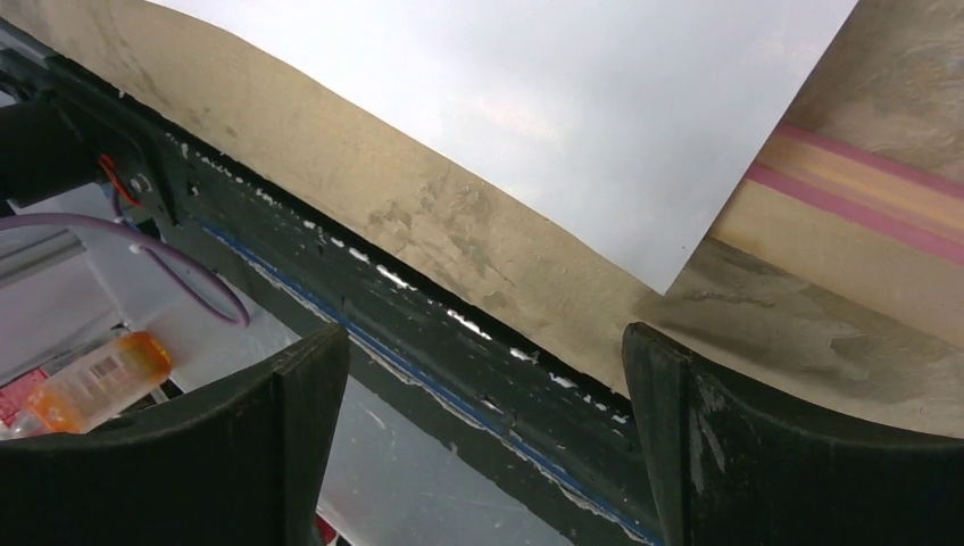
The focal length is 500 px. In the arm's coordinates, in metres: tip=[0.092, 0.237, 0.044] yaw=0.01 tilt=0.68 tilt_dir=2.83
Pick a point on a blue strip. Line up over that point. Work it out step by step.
Blue strip: at (447, 395)
Spot straight below the gripper: (548, 273)
Error right in the picture ~ -0.050 m
Error up in the picture ~ -0.104 m
Picture right, in the arm's axes = (cos(yaw), sin(yaw)) = (cos(0.01), sin(0.01)) = (1.000, 0.010)
Picture up, in the arm's axes = (-sin(yaw), cos(yaw)) = (-0.010, 1.000)
Move = error right * picture right + error up * picture up = -0.050 * (1.000, 0.010) + (-0.104) * (-0.010, 1.000) = (-0.049, -0.104) m
Goal = tip + move = (0.092, 0.237) + (-0.049, -0.104) = (0.043, 0.133) m
Distance to move = sqrt((-0.049)**2 + (-0.104)**2) = 0.115 m
Lined up already (within 0.02 m)? 0.115 >= 0.02, so no
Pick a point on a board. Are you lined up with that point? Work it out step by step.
Board: at (778, 329)
Spot straight below the gripper: (548, 273)
Error right in the picture ~ 0.070 m
Error up in the picture ~ 0.014 m (as if seen from straight overhead; perspective puts the point's pixel below the landing spot)
Picture right, in the arm's axes = (cos(yaw), sin(yaw)) = (cos(0.01), sin(0.01)) = (1.000, 0.010)
Picture up, in the arm's axes = (-sin(yaw), cos(yaw)) = (-0.010, 1.000)
Move = error right * picture right + error up * picture up = 0.070 * (1.000, 0.010) + 0.014 * (-0.010, 1.000) = (0.070, 0.015) m
Goal = tip + move = (0.092, 0.237) + (0.070, 0.015) = (0.162, 0.252) m
Distance to move = sqrt(0.070**2 + 0.015**2) = 0.072 m
Lined up (within 0.02 m)? 0.072 >= 0.02, so no
